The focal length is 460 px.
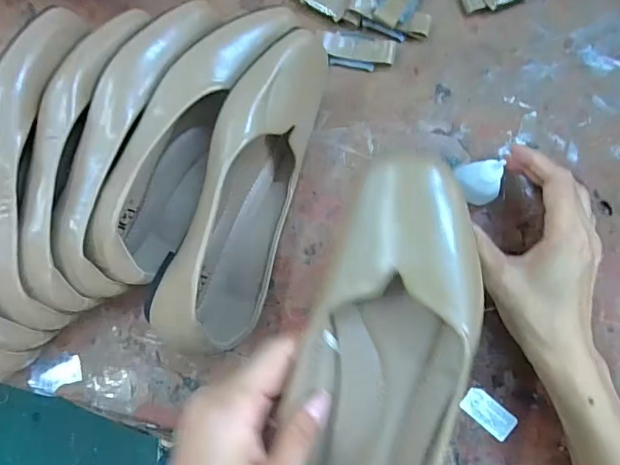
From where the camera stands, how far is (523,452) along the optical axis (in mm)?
336

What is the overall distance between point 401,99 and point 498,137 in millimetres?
83

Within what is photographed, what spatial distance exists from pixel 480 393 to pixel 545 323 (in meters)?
0.087

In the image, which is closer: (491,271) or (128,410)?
(491,271)

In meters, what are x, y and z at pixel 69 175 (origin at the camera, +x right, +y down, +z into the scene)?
(-0.164, -0.039, 0.313)

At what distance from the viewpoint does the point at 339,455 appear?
0.819 ft

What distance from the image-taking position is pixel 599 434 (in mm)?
277

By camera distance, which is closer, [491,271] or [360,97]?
[491,271]

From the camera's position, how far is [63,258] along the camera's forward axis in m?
0.303

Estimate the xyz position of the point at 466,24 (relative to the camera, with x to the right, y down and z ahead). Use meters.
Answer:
(0.129, -0.172, 0.380)

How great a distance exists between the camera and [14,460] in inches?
42.73

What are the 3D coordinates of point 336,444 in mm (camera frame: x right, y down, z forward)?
(14, 116, 251)

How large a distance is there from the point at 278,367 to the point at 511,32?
1.079 feet

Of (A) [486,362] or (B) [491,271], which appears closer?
(B) [491,271]

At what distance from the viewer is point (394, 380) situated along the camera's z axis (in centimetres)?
24.9

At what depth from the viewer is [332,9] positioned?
380 mm

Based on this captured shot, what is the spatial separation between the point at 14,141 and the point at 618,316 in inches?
17.54

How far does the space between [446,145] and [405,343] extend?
18.7cm

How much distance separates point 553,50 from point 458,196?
226 millimetres

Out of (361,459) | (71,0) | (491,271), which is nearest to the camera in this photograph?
(361,459)

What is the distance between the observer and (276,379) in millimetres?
231

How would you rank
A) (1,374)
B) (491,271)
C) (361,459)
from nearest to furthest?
1. (361,459)
2. (491,271)
3. (1,374)

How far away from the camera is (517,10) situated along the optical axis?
377 millimetres
